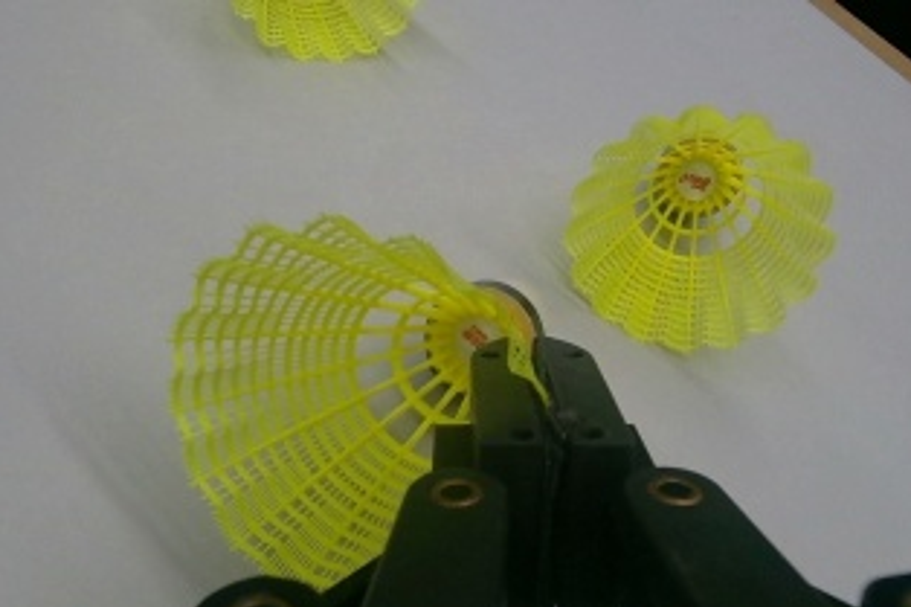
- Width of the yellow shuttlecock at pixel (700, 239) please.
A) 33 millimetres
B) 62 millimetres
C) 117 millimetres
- B
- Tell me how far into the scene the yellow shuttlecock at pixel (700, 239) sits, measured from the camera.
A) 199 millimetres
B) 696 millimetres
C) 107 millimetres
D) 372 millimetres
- A
